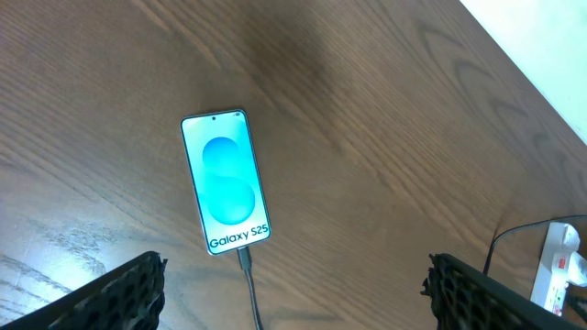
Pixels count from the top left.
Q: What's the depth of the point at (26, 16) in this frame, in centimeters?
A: 25.7 centimeters
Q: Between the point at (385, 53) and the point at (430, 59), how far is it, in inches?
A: 3.5 inches
